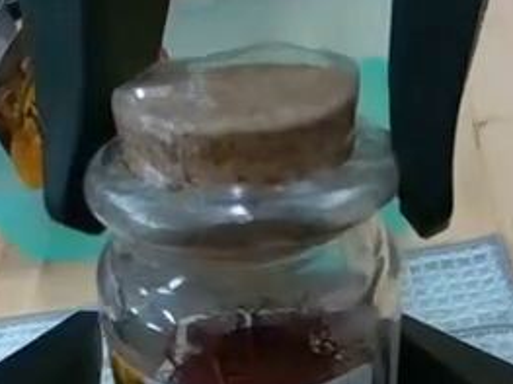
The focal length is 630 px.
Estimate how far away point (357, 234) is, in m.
0.069
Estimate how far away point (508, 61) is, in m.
0.393
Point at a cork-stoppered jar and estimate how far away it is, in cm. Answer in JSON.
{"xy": [242, 178], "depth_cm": 6.4}
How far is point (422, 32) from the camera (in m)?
0.068
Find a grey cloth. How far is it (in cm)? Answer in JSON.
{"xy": [463, 295], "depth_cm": 29.4}
